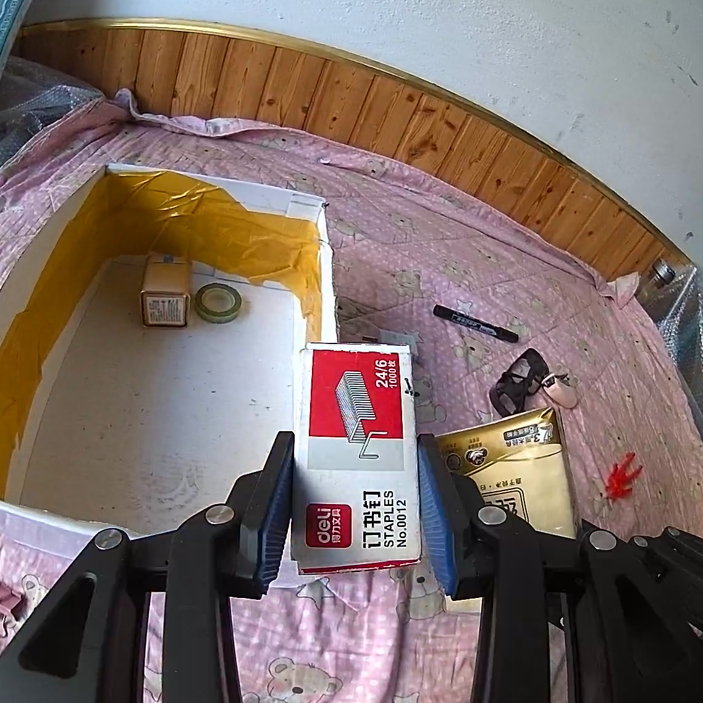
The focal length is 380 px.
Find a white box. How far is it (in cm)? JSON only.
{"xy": [356, 513], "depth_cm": 10.2}
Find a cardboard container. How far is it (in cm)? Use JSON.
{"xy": [78, 420], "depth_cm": 23.8}
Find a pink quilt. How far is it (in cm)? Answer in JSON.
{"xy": [370, 649], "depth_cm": 20.4}
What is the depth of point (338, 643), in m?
0.20
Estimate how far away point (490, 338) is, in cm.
49.7
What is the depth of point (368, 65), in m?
0.53
